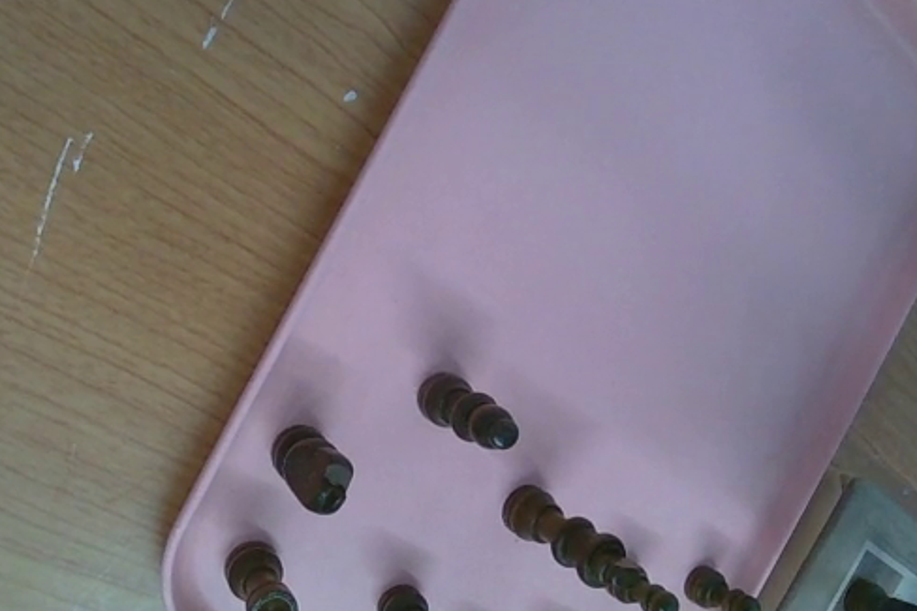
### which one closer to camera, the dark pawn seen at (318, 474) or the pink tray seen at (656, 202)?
dark pawn

